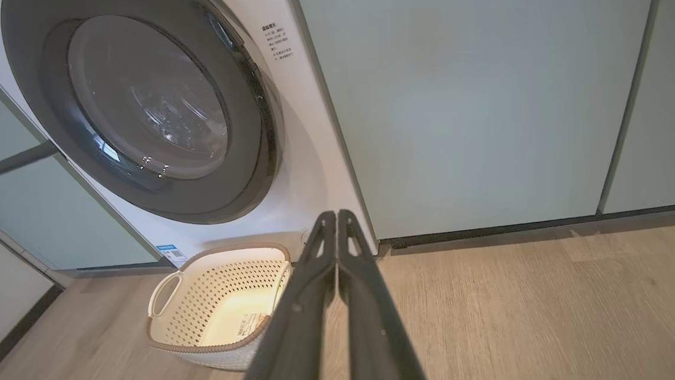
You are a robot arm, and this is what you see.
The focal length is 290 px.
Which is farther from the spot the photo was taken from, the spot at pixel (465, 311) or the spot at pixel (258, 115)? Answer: The spot at pixel (465, 311).
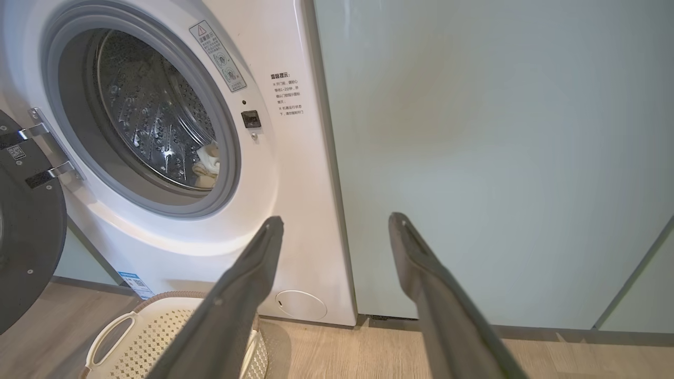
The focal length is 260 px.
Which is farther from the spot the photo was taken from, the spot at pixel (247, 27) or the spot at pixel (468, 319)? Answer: The spot at pixel (247, 27).
